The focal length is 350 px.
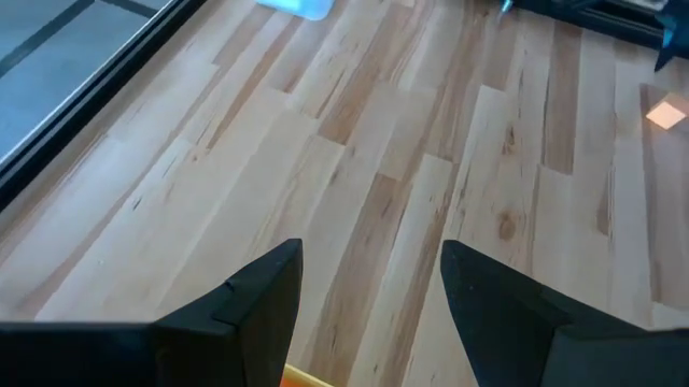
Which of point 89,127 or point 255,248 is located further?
point 89,127

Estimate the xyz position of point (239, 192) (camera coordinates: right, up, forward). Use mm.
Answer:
(-112, 4, 364)

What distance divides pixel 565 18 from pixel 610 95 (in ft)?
0.52

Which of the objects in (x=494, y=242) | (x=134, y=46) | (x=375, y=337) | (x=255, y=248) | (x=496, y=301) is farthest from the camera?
(x=134, y=46)

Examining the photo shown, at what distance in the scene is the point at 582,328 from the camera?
0.191 feet

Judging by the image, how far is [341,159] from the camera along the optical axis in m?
0.39

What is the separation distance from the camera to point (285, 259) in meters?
0.09

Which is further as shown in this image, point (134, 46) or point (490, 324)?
point (134, 46)

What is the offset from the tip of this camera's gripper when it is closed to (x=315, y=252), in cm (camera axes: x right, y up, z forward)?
(-4.0, -3.5, 23.2)

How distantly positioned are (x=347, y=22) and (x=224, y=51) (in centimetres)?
18.0

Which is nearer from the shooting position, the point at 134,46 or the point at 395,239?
the point at 395,239

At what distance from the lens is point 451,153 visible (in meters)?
0.41

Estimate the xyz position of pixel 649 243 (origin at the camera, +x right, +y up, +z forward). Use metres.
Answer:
(0.335, -0.052, 0.381)

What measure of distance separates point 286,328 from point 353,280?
0.25m

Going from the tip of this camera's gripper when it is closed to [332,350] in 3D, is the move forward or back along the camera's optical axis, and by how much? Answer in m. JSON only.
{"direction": "forward", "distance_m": 0.193}

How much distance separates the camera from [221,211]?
352mm

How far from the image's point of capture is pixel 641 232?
1.267 feet

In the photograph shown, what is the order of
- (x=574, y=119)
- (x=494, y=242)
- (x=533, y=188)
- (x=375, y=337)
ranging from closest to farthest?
1. (x=375, y=337)
2. (x=494, y=242)
3. (x=533, y=188)
4. (x=574, y=119)

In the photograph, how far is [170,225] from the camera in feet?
1.12

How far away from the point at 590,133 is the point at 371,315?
0.37 m

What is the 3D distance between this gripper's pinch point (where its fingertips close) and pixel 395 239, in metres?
0.25

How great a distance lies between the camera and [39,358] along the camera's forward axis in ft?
0.12

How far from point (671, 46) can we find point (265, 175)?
1.937 feet

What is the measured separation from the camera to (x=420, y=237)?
1.179 feet

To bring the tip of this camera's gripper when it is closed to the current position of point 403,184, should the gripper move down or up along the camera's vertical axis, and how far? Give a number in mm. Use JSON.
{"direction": "up", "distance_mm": 33}

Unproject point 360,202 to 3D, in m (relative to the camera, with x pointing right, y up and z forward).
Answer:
(0.014, -0.006, 0.371)

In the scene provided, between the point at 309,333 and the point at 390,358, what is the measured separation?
7.4 centimetres
